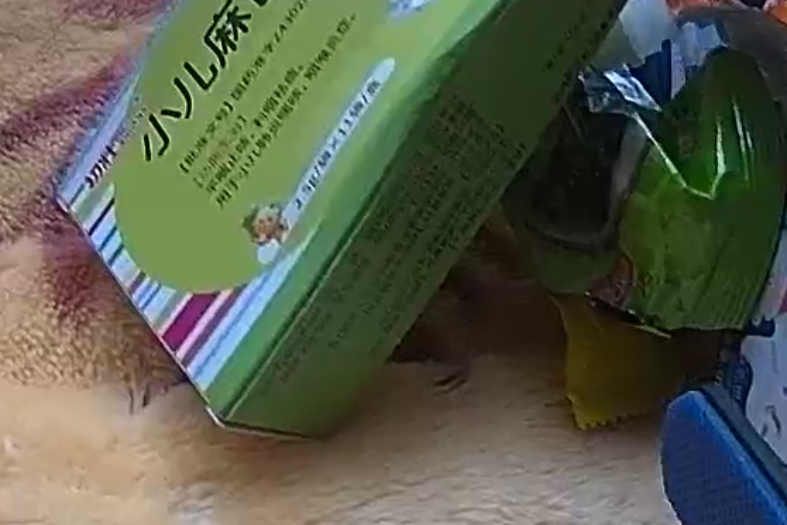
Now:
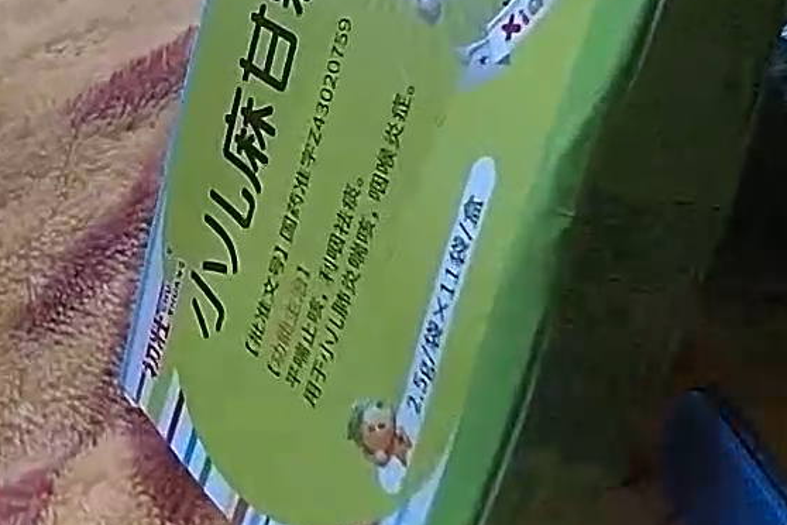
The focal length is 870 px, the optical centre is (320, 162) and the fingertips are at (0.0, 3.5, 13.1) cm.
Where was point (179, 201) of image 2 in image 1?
[155, 68]
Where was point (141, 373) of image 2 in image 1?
[80, 185]
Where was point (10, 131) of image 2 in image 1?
[13, 2]
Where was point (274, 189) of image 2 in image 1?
[235, 66]
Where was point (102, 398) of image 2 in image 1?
[28, 212]
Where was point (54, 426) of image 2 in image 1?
out of view
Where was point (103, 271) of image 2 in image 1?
[58, 122]
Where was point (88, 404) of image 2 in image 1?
[15, 214]
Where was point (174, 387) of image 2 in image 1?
[107, 195]
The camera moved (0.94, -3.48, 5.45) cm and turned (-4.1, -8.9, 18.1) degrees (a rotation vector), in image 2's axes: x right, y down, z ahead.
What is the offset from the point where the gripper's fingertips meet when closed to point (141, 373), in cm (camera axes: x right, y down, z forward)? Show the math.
In image 1: (80, 185)
Lens distortion: small
With the camera's turn undone = (80, 185) rotated by (4.1, 8.9, -18.1) degrees = (227, 174)
Disparity in y = 174 − 373 = -199 px
Pixels from centre = 174 − 162 = 12 px
Depth = (focal length × move down − pixels from centre × move ahead) ÷ disparity = (870 × (-3.48) − 12 × 5.45) ÷ (-199) = (-3027.6 − 65.4) ÷ (-199) = -3093 ÷ (-199) = 15.5 cm
Right of the camera = (x − centre x) × depth ÷ focal length = (141 − 320) × 15.5 ÷ 870 = -3.2 cm
Down from the camera = (y − centre y) × depth ÷ focal length = (373 − 162) × 15.5 ÷ 870 = 3.8 cm
Offset = (right, down, depth) − fingertips = (-3.2, 3.8, 15.5) − (0.0, 3.5, 13.1) = (-3.2, 0.3, 2.4) cm
Between the fingers? no
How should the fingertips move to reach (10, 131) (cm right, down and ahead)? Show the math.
In image 1: (13, 2)
Lens distortion: large, but it has little effect on this depth
With the camera's turn undone = (13, 2) rotated by (4.1, 8.9, -18.1) degrees = (111, 26)
Disparity in y = 26 − 131 = -105 px
Pixels from centre = 26 − 162 = -136 px
Depth = (focal length × move down − pixels from centre × move ahead) ÷ disparity = (870 × (-3.48) − (-136) × 5.45) ÷ (-105) = (-3027.6 − (-741.2)) ÷ (-105) = -2286.4 ÷ (-105) = 21.8 cm
Right of the camera ≈ -8.1 cm
Down from the camera ≈ -0.8 cm
Offset = (right, down, depth) − fingertips = (-8.1, -0.8, 21.8) − (0.0, 3.5, 13.1) = (-8.1, -4.3, 8.7) cm
Between the fingers? no
